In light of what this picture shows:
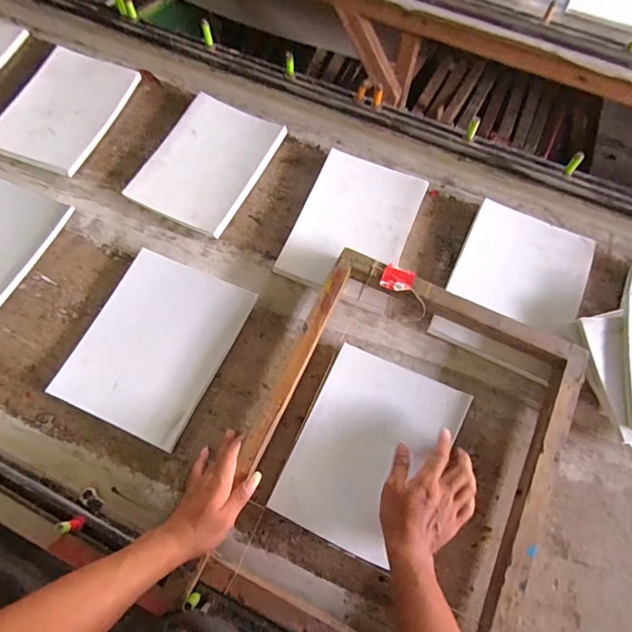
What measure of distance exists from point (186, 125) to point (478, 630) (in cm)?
91.4

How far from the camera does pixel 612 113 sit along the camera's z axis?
1.536 metres

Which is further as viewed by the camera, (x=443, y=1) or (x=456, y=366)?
(x=443, y=1)

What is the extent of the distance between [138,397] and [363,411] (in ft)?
1.100

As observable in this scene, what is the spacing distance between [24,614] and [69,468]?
27.5cm

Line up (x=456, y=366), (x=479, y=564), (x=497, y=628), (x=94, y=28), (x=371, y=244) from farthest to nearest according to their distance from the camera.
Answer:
1. (x=94, y=28)
2. (x=371, y=244)
3. (x=456, y=366)
4. (x=479, y=564)
5. (x=497, y=628)

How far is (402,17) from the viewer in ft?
3.236

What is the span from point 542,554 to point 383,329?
378 mm

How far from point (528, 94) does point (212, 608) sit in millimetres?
1476

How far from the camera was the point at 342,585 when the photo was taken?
56.9 centimetres

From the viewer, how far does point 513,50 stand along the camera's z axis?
956mm

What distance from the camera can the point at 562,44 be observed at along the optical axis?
0.896 metres

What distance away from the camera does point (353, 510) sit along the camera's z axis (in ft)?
1.950

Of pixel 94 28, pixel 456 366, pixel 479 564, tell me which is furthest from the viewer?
pixel 94 28

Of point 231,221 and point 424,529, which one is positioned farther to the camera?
point 231,221

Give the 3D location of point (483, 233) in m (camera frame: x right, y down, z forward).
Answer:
(0.282, -0.138, 0.722)

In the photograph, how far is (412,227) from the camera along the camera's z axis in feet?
2.453

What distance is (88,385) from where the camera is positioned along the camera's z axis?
639 mm

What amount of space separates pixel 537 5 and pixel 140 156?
2.927 feet

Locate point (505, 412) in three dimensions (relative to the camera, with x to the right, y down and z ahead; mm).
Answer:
(283, 145, 641)

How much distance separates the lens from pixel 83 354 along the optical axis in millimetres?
657

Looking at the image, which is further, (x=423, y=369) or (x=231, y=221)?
(x=231, y=221)

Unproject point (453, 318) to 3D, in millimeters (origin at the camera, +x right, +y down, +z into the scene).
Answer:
(208, 4, 649)
